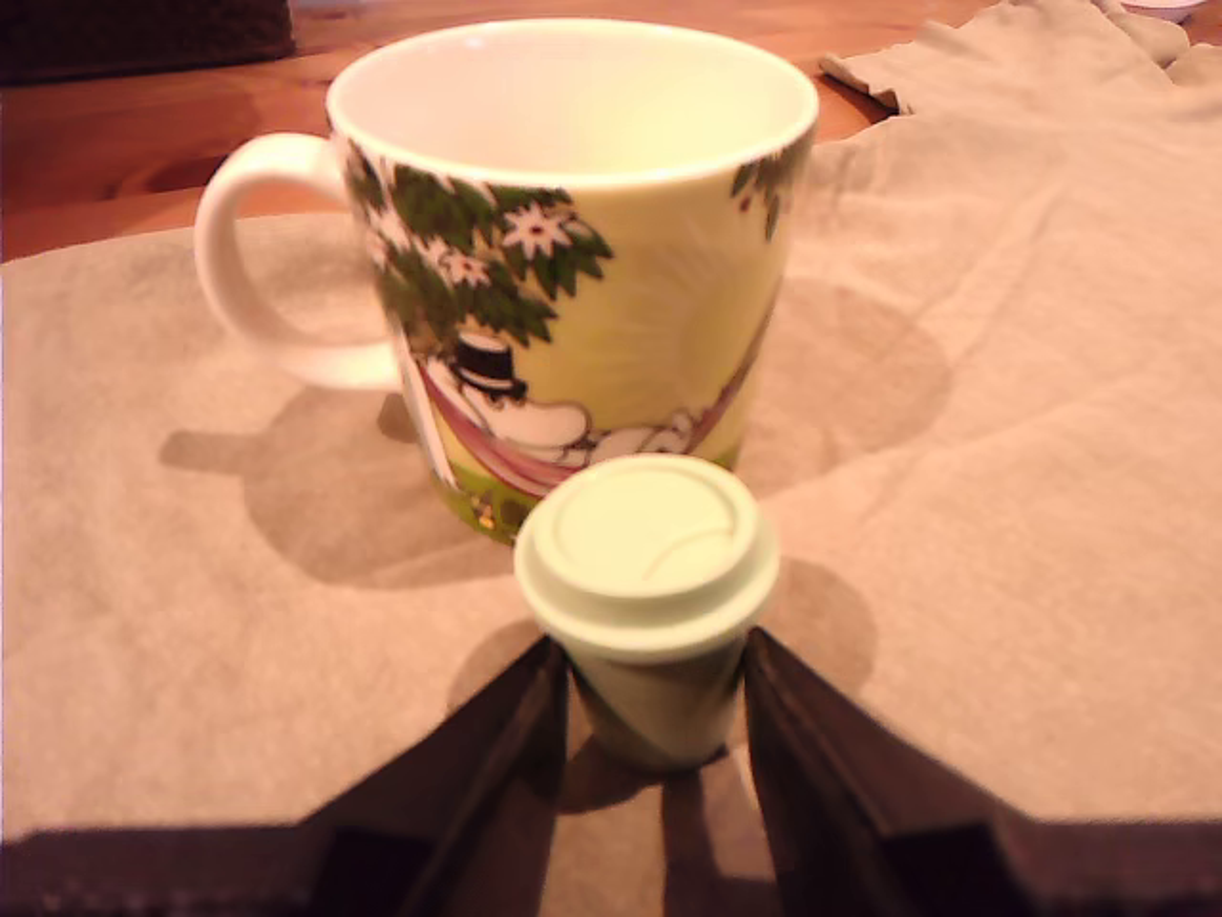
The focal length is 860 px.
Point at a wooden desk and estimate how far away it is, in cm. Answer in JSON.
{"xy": [153, 153], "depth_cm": 32.2}
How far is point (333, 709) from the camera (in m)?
0.142
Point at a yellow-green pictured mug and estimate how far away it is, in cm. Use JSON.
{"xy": [571, 251], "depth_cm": 12.1}
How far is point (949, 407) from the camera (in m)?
0.208
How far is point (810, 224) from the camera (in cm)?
27.6
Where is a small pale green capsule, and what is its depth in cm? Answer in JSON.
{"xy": [650, 593], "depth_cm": 10.3}
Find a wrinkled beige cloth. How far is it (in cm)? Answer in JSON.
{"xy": [995, 480], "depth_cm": 18.8}
